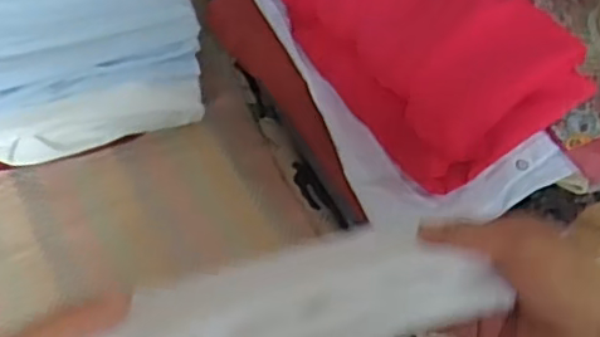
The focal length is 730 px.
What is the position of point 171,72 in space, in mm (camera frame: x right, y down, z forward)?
(-140, -106, 801)

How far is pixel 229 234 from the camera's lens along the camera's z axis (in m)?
0.771

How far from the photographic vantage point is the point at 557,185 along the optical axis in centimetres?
68.4

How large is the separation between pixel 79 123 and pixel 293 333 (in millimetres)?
525

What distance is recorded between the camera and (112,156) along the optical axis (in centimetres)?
83.0

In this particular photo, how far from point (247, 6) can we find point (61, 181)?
0.286 m

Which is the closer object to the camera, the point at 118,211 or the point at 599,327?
the point at 599,327

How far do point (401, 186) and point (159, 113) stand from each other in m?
0.287

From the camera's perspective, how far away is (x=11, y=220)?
2.578 ft

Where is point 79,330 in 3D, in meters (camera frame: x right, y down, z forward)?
(-0.089, 0.065, 0.302)

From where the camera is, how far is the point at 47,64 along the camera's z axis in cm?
76.0

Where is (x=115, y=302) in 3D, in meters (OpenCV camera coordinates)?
(-0.078, 0.056, 0.314)

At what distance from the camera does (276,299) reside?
1.052ft

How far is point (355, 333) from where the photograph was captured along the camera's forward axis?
0.337m

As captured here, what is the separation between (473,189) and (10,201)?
489 millimetres

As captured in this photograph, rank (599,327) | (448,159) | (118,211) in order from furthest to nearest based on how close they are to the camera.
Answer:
(118,211) → (448,159) → (599,327)

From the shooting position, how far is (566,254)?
35.0 centimetres

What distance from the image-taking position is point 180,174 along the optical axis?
0.817 metres

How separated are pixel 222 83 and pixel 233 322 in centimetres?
60.7

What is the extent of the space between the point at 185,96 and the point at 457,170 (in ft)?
1.031

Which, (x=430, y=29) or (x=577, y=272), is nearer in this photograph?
(x=577, y=272)

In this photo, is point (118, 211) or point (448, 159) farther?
point (118, 211)

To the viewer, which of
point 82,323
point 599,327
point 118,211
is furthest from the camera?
point 118,211
